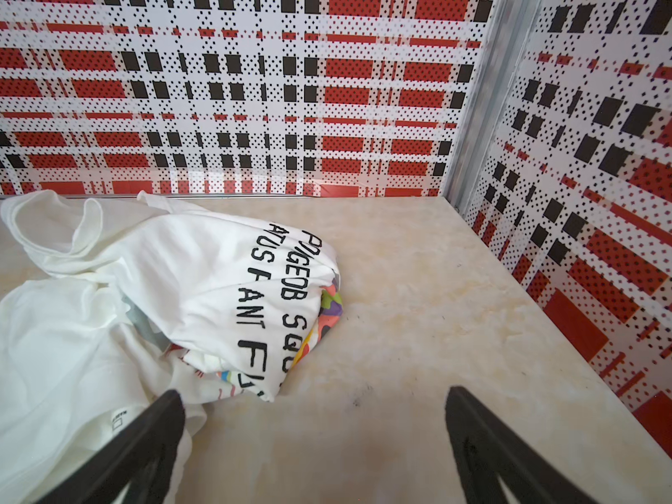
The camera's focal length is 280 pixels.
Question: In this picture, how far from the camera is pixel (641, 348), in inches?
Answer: Pixel (641, 348) has a depth from the camera of 10.6 inches.

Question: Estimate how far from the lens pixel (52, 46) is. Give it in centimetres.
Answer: Pixel (52, 46) lies at roughly 34.2 centimetres from the camera.

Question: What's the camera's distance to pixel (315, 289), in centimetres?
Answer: The z-distance from the camera to pixel (315, 289) is 24.2 centimetres.

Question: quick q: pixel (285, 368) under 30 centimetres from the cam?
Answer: yes

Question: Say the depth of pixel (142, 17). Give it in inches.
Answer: The z-distance from the camera to pixel (142, 17) is 13.4 inches.

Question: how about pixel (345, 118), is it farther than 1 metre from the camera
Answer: no

